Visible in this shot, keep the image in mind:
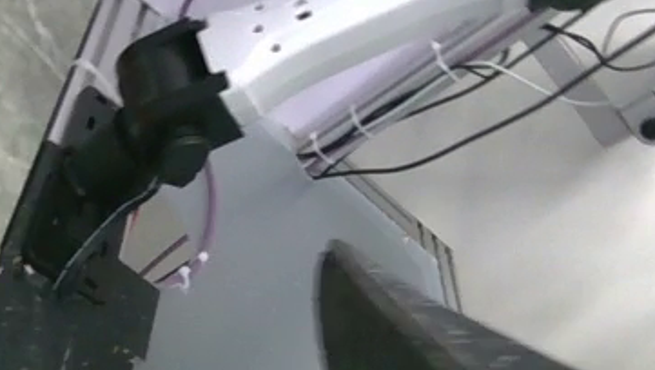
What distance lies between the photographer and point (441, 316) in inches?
4.32

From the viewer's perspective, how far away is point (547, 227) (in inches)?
48.83

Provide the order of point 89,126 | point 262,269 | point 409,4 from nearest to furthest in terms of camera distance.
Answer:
point 409,4 < point 89,126 < point 262,269

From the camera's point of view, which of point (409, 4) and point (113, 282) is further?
point (113, 282)

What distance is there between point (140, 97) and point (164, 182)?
2.40 inches

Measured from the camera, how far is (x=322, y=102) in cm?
86.7

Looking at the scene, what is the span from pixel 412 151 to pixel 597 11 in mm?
234

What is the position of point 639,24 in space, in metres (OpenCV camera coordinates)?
(0.293, -0.157, 0.835)

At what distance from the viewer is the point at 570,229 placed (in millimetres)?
1253

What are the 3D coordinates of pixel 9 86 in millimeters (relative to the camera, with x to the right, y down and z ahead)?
(-241, -76, 564)

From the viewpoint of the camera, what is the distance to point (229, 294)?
649 mm

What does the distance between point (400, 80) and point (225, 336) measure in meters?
0.355

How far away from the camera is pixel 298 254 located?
2.543 feet

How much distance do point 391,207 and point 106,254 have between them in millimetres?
528

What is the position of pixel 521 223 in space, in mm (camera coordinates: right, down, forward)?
(270, 55, 1226)

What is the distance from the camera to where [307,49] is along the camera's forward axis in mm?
481

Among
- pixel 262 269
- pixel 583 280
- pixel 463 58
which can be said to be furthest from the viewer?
pixel 583 280

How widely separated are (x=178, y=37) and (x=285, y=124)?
0.398 meters

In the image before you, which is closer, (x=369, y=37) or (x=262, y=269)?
(x=369, y=37)

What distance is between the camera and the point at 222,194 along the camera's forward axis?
0.719 meters

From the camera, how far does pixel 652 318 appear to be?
4.691 ft

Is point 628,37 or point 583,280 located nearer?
point 628,37

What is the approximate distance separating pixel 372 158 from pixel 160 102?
486 mm
